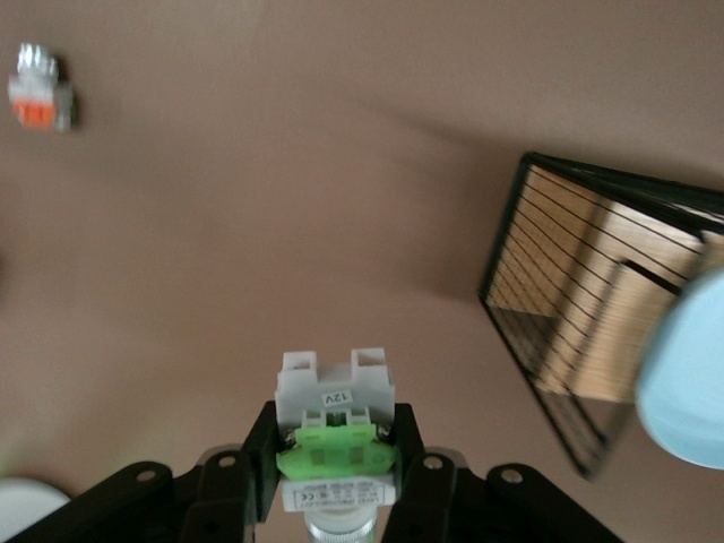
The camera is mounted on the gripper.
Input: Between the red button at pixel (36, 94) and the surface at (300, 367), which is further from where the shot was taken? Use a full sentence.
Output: In terms of distance to the camera, between the surface at (300, 367) and the red button at pixel (36, 94) the larger belongs to the red button at pixel (36, 94).
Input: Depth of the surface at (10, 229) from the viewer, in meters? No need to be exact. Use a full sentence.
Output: The estimated depth of the surface at (10, 229) from the camera is 0.45 m.
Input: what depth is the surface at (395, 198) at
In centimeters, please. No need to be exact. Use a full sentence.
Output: From the lens, the surface at (395, 198) is about 44 cm away.
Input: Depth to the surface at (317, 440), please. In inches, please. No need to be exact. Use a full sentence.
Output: The surface at (317, 440) lies at roughly 5 in from the camera.
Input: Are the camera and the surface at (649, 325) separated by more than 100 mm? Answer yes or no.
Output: Yes.
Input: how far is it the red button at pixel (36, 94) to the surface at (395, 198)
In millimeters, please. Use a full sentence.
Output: Measured point to point, the red button at pixel (36, 94) and the surface at (395, 198) are 329 mm apart.
